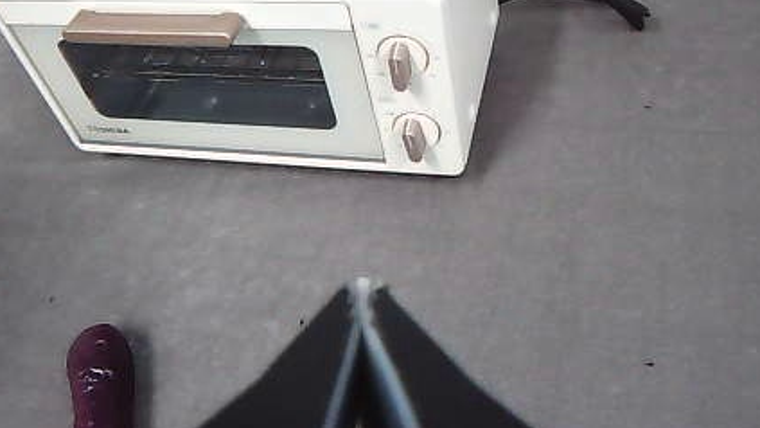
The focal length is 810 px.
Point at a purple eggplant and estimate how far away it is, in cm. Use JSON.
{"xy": [99, 365], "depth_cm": 57.4}
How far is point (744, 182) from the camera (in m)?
0.634
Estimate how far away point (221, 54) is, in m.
0.622
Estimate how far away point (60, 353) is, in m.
0.631
